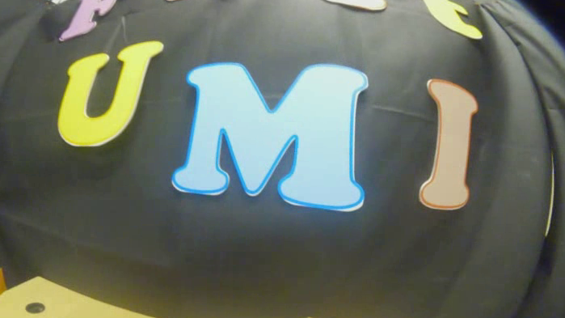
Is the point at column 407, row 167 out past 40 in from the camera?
No
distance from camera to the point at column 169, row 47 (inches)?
19.2 in or so.
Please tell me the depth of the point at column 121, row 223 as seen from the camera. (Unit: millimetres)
437 mm.
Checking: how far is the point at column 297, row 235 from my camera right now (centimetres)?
The camera is 43.2 cm from the point at column 297, row 235.
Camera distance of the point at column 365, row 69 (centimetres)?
It's 46.6 cm away.
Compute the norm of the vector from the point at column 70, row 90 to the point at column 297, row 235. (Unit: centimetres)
Roughly 65.6 cm.
